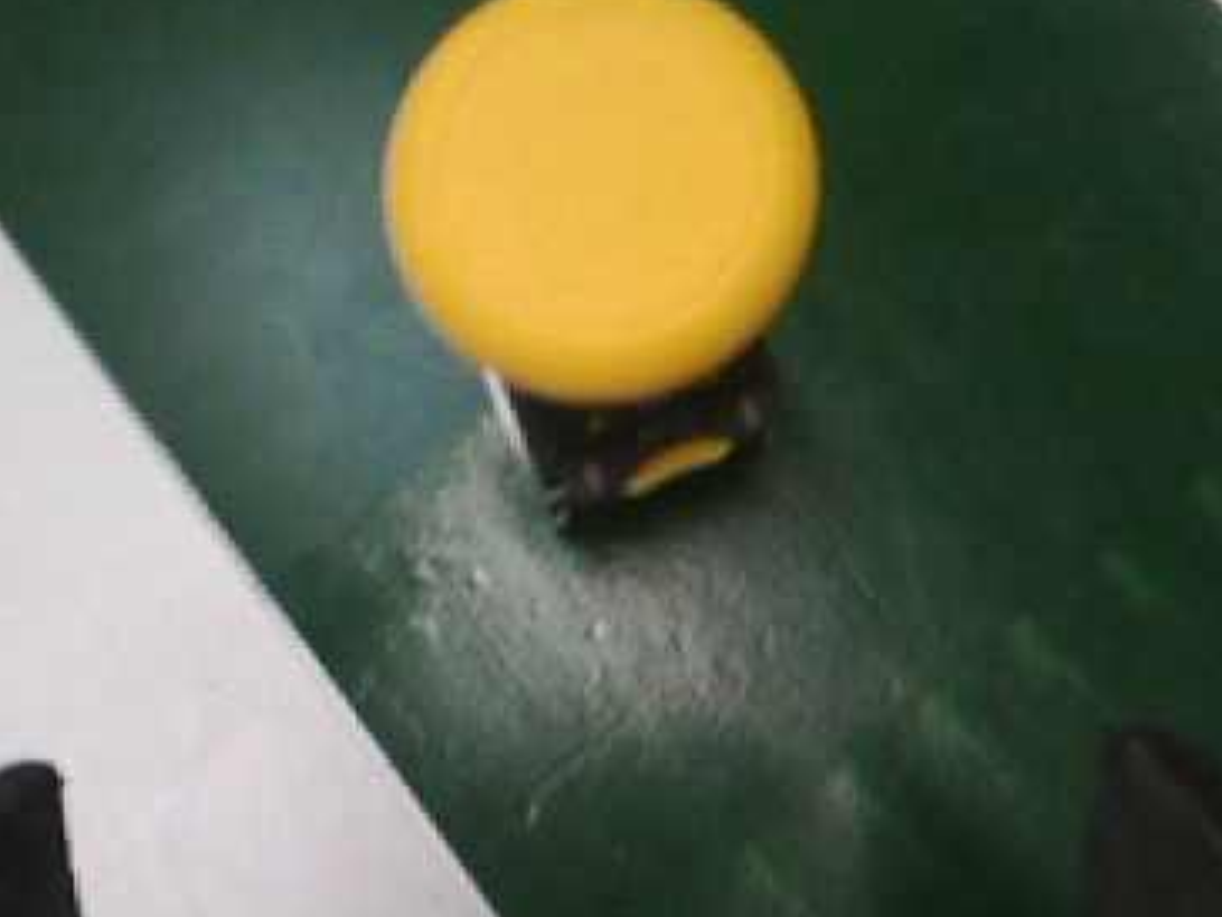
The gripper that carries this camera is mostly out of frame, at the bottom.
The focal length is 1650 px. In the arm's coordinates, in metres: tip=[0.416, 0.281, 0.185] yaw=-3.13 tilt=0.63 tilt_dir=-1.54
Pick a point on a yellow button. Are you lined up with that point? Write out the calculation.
Yellow button: pixel (602, 179)
Spot straight below the gripper: (623, 879)
Offset right in the picture ≈ 0.001 m
Offset up in the picture ≈ 0.055 m
Picture right, in the arm's axes = (cos(yaw), sin(yaw)) = (cos(-3.13), sin(-3.13)) = (-1.000, -0.012)
Picture up, in the arm's axes = (-sin(yaw), cos(yaw)) = (0.012, -1.000)
Move = offset right · picture right + offset up · picture up = 0.001 · (-1.000, -0.012) + 0.055 · (0.012, -1.000) = (0.000, -0.055) m
New position = tip + move = (0.416, 0.281) + (0.000, -0.055) = (0.416, 0.226) m
Length of the move = √(0.000² + (-0.055)²) = 0.055 m
Lined up (within 0.02 m)? 0.055 ≥ 0.02, so no
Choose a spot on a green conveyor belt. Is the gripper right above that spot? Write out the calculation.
Green conveyor belt: pixel (1163, 438)
Spot straight below the gripper: (623, 879)
Offset right in the picture ≈ 0.070 m
Offset up in the picture ≈ 0.053 m
Picture right, in the arm's axes = (cos(yaw), sin(yaw)) = (cos(-3.13), sin(-3.13)) = (-1.000, -0.012)
Picture up, in the arm's axes = (-sin(yaw), cos(yaw)) = (0.012, -1.000)
Move = offset right · picture right + offset up · picture up = 0.070 · (-1.000, -0.012) + 0.053 · (0.012, -1.000) = (-0.069, -0.054) m
New position = tip + move = (0.416, 0.281) + (-0.069, -0.054) = (0.347, 0.227) m
Length of the move = √((-0.069)² + (-0.054)²) = 0.088 m
Lined up (within 0.02 m)? 0.088 ≥ 0.02, so no
